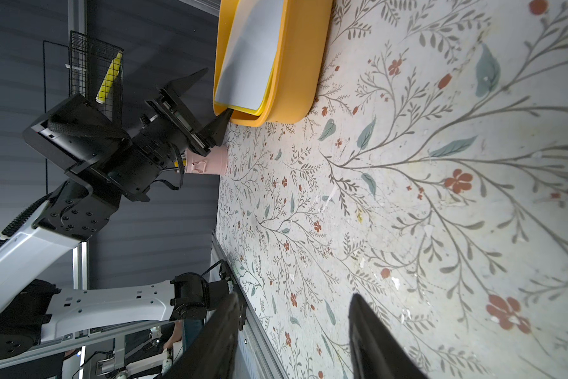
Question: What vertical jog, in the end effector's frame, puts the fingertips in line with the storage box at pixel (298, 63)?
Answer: 3.7 inches up

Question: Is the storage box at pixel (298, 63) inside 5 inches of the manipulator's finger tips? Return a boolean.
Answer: False

